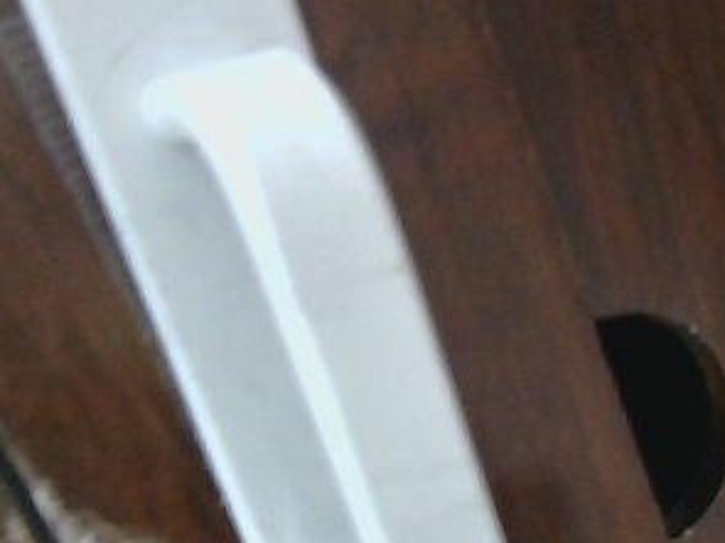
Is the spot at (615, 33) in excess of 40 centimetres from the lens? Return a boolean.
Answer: False
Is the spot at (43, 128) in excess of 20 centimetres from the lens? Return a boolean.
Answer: False
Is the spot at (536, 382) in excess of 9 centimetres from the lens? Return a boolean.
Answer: True
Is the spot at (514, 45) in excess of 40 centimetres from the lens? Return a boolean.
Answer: False
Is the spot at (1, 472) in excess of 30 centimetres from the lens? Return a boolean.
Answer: False
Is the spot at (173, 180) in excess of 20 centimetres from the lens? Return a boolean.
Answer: False
